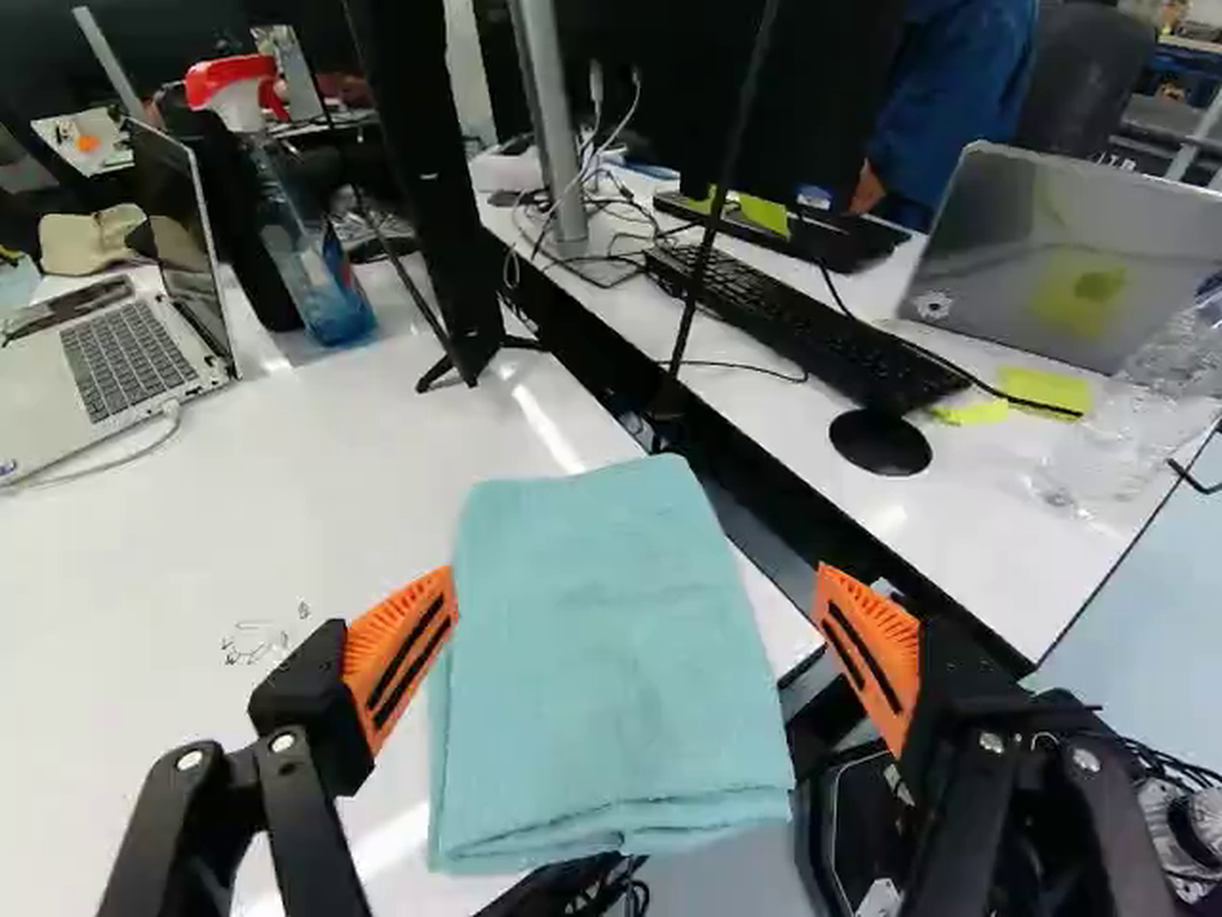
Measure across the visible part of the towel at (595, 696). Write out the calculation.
Physical size ≈ 24.4 cm
Opposite edges: (569, 476), (614, 849)
Apparent size = √((614 − 569)² + (849 − 476)²) = 376 px
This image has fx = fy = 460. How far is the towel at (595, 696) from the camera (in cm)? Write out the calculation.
Depth = focal length × physical size / apparent size = 460 × 24.4 / 376 = 29.9 cm
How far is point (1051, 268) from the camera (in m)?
0.441
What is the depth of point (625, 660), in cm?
28.5
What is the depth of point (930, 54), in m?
0.670
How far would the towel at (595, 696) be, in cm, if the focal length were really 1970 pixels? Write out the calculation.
Depth = focal length × physical size / apparent size = 1970 × 24.4 / 376 = 127.8 cm
